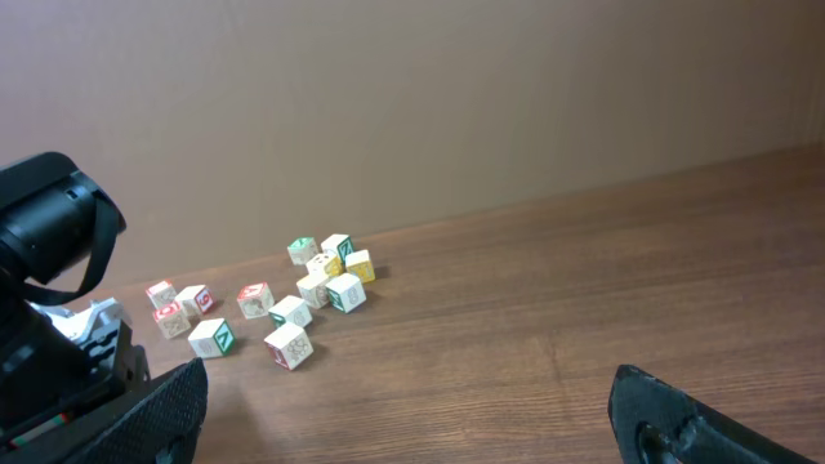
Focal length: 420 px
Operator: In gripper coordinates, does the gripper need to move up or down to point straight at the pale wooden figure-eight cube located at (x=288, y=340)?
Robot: Down
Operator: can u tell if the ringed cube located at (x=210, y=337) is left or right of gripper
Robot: Left
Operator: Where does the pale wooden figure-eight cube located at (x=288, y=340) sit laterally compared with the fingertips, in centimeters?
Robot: Left: 11.6cm
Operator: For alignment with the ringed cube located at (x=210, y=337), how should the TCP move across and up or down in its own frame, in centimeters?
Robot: Left: 21.0cm / down: 21.2cm
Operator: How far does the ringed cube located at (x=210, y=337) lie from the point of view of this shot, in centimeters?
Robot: 43.7cm
